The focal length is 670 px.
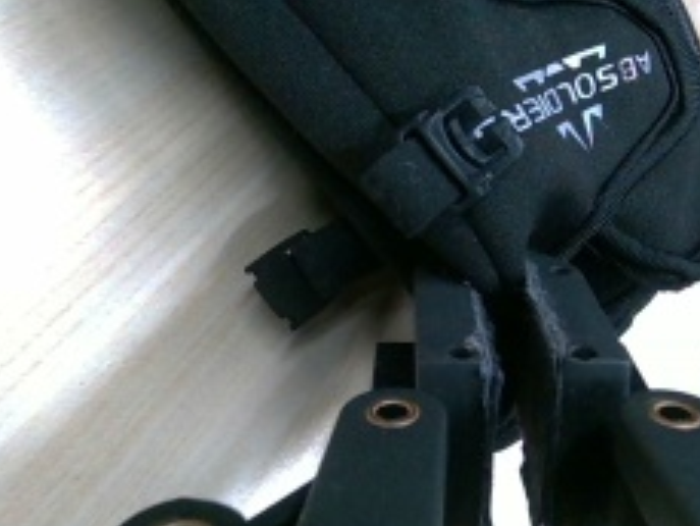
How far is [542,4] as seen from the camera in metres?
0.110

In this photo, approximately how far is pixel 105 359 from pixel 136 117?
0.144ft

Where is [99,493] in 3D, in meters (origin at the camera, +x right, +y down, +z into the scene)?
(-0.037, 0.035, 0.105)

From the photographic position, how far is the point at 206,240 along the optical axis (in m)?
0.125

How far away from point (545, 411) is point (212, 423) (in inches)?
2.37

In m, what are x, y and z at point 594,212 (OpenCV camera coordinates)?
(0.043, -0.009, 0.111)

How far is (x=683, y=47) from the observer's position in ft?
0.411

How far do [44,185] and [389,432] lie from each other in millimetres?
76

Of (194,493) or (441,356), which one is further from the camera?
(194,493)

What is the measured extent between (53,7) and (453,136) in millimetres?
78

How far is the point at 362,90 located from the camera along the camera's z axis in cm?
9.5

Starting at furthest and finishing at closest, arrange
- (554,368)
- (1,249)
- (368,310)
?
(368,310) > (1,249) > (554,368)

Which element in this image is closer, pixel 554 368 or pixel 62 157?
pixel 554 368

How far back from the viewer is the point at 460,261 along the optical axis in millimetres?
99

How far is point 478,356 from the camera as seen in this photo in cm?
8.0

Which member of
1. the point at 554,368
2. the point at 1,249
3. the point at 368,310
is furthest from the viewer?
the point at 368,310

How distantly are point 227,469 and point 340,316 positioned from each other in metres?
0.034

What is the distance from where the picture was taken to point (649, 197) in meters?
0.121

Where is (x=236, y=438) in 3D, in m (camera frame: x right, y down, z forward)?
(-0.019, 0.030, 0.117)

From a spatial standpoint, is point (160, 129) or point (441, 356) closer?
point (441, 356)

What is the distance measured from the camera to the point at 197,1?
0.094 metres

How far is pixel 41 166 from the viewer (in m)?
0.115

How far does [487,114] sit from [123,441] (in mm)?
76
